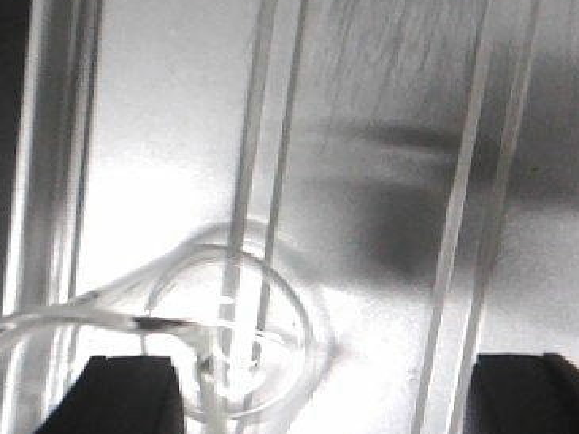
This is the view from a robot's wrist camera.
Tell me how far into the scene the surface at column 138, row 322 sits, measured from the camera.
(A) 17.8 centimetres
(B) 11.3 centimetres
Answer:
A
The surface at column 322, row 171 — depth?
(A) 155.8 centimetres
(B) 35.0 centimetres
(C) 16.6 centimetres
(D) 73.8 centimetres
Answer:
C
depth of the surface at column 194, row 306
(A) 24.9 centimetres
(B) 17.6 centimetres
Answer:
B
Where along the depth axis is the surface at column 135, row 78, counting from the camera?
(A) 11.8 centimetres
(B) 17.2 centimetres
Answer:
B
What's the range from the camera to the surface at column 249, row 303?
(A) 17.3 centimetres
(B) 2.8 centimetres
(C) 9.4 centimetres
(D) 5.1 centimetres
Answer:
A
Depth to the surface at column 187, row 13, please.
(A) 3.9 centimetres
(B) 6.4 centimetres
(C) 10.4 centimetres
(D) 16.9 centimetres
Answer:
D
